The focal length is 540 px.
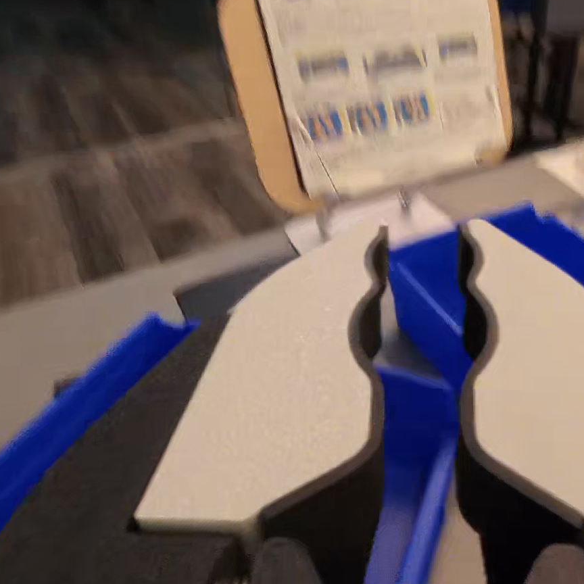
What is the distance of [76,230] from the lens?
236.8cm

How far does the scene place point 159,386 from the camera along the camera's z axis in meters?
0.088

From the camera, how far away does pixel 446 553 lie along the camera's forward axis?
421mm

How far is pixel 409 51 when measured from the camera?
23.56 inches

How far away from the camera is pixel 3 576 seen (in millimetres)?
68

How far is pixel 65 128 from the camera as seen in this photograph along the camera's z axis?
3.259m

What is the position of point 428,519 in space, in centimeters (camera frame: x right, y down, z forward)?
(10.1, 16.1, 38.4)

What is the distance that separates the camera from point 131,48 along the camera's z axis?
452.4 centimetres

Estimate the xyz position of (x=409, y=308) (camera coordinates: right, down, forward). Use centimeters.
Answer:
(13.0, 1.7, 56.9)

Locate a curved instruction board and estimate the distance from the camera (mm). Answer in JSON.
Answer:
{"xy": [355, 5], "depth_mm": 572}

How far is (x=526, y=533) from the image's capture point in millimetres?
66
